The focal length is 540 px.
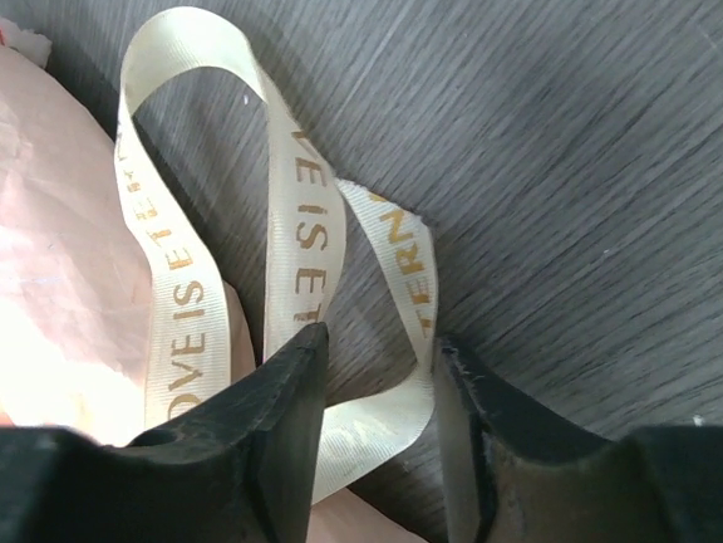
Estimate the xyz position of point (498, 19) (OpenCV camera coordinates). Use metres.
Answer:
(0.029, -0.053, 0.114)

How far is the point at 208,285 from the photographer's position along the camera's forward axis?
0.564ft

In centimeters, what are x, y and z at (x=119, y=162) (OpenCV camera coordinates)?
(-7.2, -3.2, 16.6)

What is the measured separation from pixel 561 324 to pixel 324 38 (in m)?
0.097

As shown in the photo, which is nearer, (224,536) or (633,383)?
(224,536)

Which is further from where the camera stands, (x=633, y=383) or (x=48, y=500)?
(x=633, y=383)

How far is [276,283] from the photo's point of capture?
14.2 cm

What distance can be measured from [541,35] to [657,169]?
1.40 inches

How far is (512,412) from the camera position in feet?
0.288

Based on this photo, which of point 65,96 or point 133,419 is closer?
point 133,419

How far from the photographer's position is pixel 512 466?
0.060 m

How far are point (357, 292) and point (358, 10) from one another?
78 mm

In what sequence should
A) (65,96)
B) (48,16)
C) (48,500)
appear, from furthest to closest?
(48,16) → (65,96) → (48,500)

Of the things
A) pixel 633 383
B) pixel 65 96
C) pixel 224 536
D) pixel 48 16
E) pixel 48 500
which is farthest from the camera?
pixel 48 16

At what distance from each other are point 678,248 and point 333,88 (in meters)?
0.096

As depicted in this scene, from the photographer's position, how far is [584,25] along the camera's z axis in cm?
10.3

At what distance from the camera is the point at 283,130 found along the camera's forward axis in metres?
0.148

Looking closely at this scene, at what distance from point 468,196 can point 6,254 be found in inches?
5.34

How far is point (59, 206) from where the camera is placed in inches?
6.89

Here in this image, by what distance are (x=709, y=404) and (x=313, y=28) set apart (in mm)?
133

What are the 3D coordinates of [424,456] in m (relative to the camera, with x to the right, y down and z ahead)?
(0.020, 0.059, 0.170)

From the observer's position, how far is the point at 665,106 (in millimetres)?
98

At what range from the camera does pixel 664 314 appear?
10.9 centimetres
